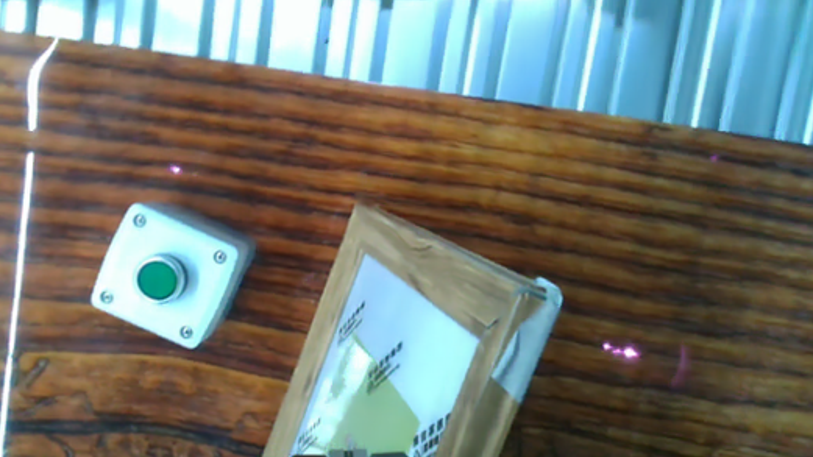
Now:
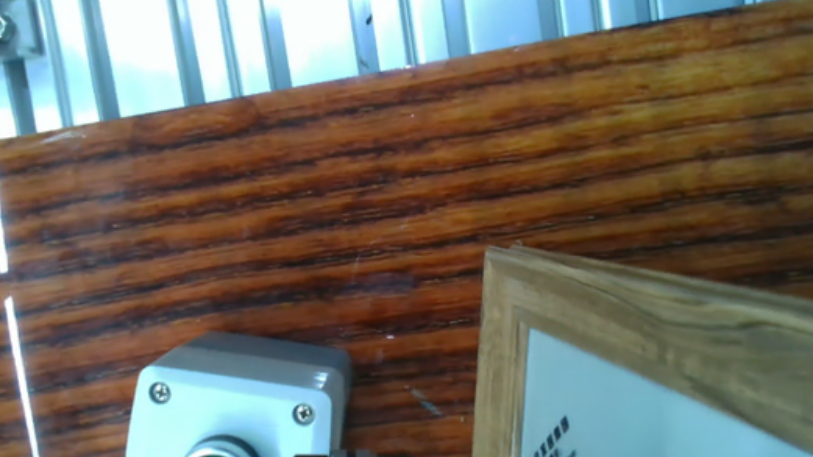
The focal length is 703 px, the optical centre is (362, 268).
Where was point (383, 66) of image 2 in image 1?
[327, 72]
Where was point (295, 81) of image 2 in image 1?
[270, 63]
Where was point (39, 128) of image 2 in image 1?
[96, 39]
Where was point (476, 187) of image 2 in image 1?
[362, 164]
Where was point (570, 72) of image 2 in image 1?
[435, 113]
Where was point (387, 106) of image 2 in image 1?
[323, 98]
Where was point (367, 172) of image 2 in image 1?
[299, 134]
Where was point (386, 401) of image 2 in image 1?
[269, 278]
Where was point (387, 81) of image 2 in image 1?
[327, 83]
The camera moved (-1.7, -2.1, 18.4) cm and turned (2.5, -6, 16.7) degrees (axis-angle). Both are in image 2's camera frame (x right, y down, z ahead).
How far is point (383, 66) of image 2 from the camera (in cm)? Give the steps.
In image 1: (327, 72)
Lens distortion: small
Corrected for the turn = (327, 72) rotated by (-2.5, 6, -16.7) degrees = (350, 112)
Shift in y = 112 - 66 = 46 px
Pixels from centre = 112 - 268 = -156 px
Depth = (focal length * move down - pixels from centre * move ahead) / shift = (703 * (-2.1) - (-156) * 18.4) / 46 = (-1476.3 - (-2870.4)) / 46 = 1394.1 / 46 = 30.3 cm
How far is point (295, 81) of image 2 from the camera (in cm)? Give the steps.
In image 1: (270, 63)
Lens distortion: small
Corrected for the turn = (270, 63) rotated by (-2.5, 6, -16.7) degrees = (294, 121)
Shift in y = 121 - 81 = 40 px
Pixels from centre = 121 - 268 = -147 px
Depth = (focal length * move down - pixels from centre * move ahead) / shift = (703 * (-2.1) - (-147) * 18.4) / 40 = (-1476.3 - (-2704.8)) / 40 = 1228.5 / 40 = 30.7 cm
